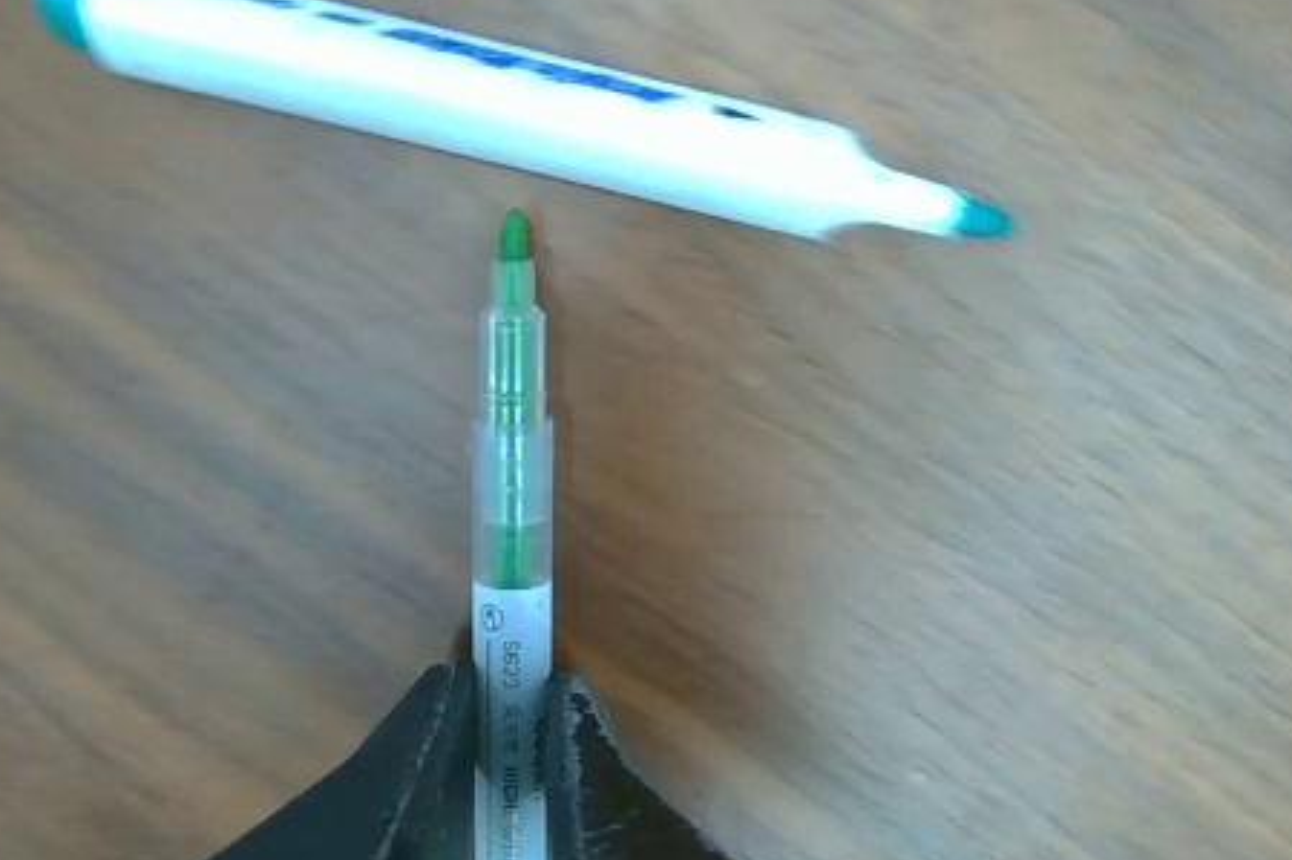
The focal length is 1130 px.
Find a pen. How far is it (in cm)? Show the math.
Pixel: (171, 24)
Edges: (509, 165), (536, 54)
Apparent size = √((536 − 509)² + (165 − 54)²) = 114 px
Physical size ≈ 1.2 cm
Depth = focal length × physical size / apparent size = 1130 × 1.2 / 114 = 11.9 cm
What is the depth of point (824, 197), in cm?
12.4
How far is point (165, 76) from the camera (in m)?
0.129
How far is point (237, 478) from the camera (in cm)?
14.8
